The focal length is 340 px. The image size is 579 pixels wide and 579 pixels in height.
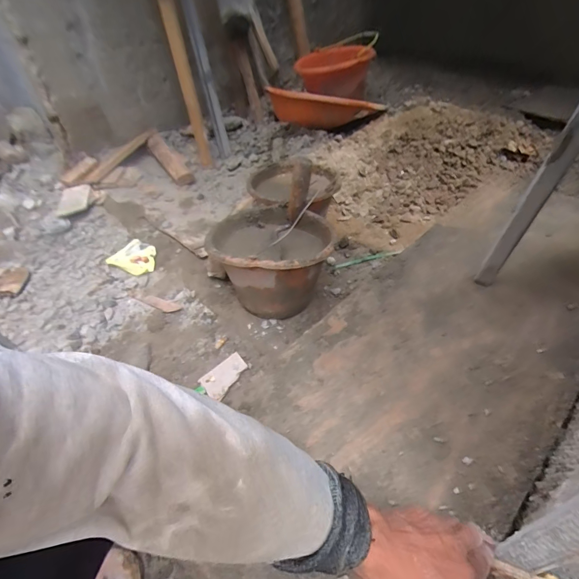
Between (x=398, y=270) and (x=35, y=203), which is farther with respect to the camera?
(x=35, y=203)

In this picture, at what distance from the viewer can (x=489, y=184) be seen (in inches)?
35.42

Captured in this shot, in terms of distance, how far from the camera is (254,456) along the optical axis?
264 mm

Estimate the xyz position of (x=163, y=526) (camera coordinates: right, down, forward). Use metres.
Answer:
(-0.094, 0.176, 0.255)

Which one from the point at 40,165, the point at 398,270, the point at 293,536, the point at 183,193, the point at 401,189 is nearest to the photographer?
the point at 293,536

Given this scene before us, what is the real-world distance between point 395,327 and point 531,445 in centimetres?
24.3

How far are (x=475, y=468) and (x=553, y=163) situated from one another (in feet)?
1.407

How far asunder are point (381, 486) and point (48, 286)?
936mm

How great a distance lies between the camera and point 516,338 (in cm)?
55.7

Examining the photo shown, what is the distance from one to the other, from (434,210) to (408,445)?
76.2cm

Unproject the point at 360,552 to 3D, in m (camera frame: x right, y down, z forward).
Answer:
(0.058, 0.215, 0.280)

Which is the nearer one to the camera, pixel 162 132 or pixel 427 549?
pixel 427 549

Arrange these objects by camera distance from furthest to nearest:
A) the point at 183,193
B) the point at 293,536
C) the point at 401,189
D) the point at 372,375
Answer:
the point at 183,193, the point at 401,189, the point at 372,375, the point at 293,536

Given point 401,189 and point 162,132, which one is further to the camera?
point 162,132

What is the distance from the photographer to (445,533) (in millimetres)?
321

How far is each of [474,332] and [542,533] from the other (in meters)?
0.341

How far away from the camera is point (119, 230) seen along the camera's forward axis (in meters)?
1.036

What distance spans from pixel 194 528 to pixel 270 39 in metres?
1.814

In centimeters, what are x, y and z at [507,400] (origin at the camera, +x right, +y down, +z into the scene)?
(31.3, 15.9, 49.2)

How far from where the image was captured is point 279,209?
760 millimetres

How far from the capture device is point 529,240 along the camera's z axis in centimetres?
72.3

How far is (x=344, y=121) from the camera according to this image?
1.201m

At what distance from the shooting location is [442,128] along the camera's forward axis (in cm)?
117.8
